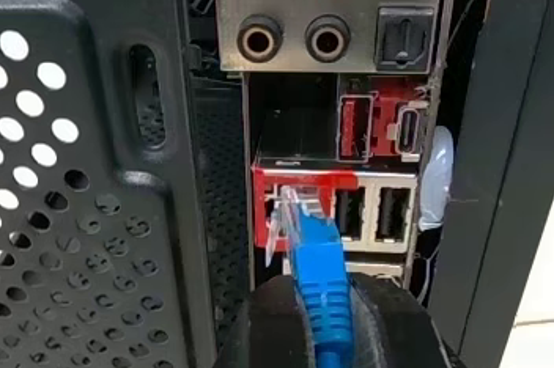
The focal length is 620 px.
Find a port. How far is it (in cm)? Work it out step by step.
Location: (402, 27)
Endpoints: (404, 8), (404, 71)
Span in the image = 71 − 8 = 63 px
True span ≈ 1.1 cm
Distance from the camera = focal length × true span / span in the image = 620 × 1.1 / 63 = 10.8 cm
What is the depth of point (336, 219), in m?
0.14
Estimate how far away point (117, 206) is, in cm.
12.7
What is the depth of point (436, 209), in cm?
12.5
